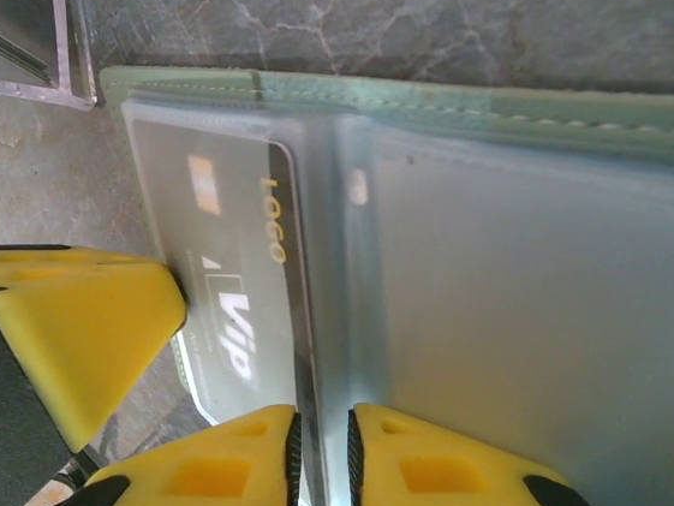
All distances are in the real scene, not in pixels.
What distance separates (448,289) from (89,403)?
75mm

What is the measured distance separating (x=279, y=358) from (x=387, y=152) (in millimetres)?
51

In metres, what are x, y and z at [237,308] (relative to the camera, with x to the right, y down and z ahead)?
(-0.022, 0.012, 0.103)

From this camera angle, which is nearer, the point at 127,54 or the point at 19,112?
the point at 127,54

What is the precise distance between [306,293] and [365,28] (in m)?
0.045

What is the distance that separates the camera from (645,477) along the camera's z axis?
6.1cm

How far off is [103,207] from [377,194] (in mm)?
124

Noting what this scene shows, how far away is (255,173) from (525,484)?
0.063 m

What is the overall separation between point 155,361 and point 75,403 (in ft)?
0.325

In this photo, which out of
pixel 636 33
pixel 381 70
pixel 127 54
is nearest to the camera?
pixel 636 33

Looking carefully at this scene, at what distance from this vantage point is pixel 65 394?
89 millimetres

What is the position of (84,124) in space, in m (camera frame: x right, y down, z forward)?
(-0.079, -0.040, 0.144)

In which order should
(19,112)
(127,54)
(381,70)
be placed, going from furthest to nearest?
1. (19,112)
2. (127,54)
3. (381,70)

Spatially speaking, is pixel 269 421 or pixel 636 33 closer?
pixel 636 33

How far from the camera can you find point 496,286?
64 mm

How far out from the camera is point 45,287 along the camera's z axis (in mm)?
88

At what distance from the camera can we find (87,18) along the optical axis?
4.62 inches

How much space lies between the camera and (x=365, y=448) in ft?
0.235

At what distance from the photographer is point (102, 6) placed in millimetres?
110

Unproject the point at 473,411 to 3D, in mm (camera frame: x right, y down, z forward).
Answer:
(22, 25, 75)

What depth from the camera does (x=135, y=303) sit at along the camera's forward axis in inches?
4.15

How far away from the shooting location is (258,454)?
0.069 m

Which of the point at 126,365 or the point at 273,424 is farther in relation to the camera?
the point at 126,365
